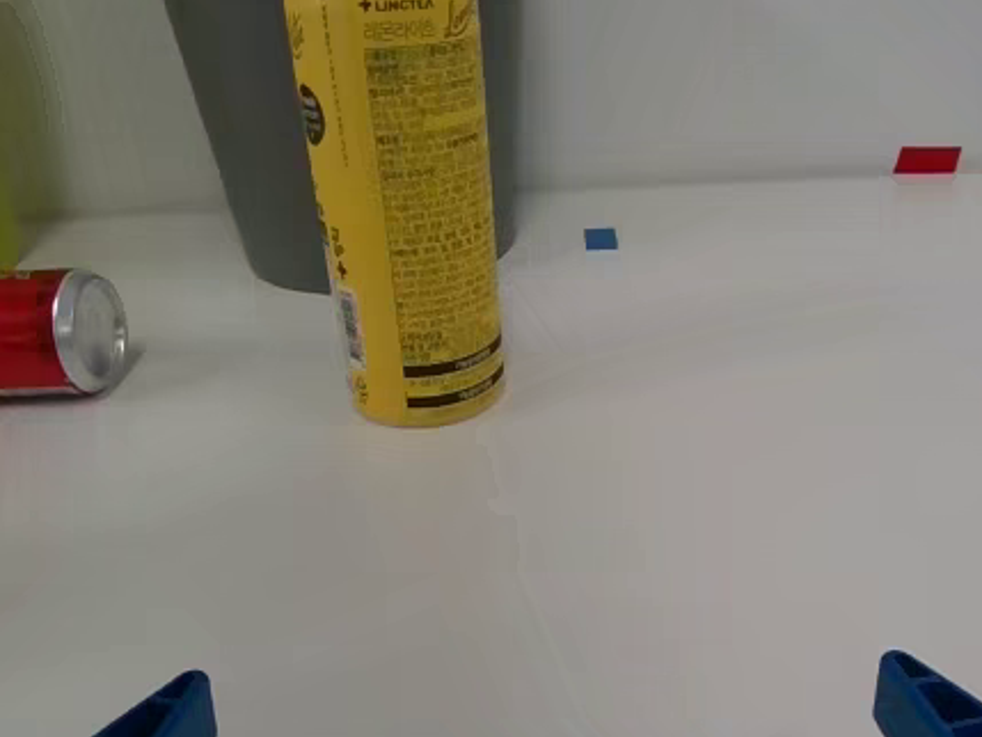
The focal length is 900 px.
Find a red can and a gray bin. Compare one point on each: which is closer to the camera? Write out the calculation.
Red can: pixel (58, 335), depth ~ 35.2 cm
Gray bin: pixel (230, 14), depth ~ 40.1 cm
Depths: 35.2 < 40.1
Answer: red can
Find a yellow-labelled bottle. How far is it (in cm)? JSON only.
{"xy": [410, 131], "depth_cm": 28.7}
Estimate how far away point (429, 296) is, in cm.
31.7
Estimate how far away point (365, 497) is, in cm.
31.2
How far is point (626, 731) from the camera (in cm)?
22.2
